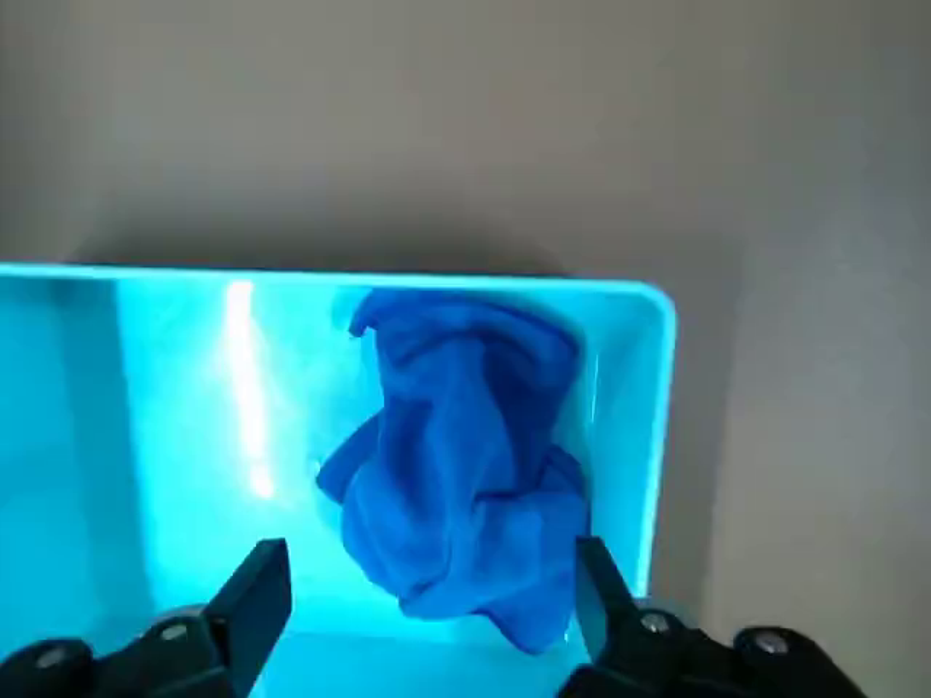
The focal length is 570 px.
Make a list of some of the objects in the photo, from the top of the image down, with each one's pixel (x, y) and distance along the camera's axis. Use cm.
- light blue plastic bin: [159, 425]; 32.4 cm
- blue cloth: [457, 498]; 24.5 cm

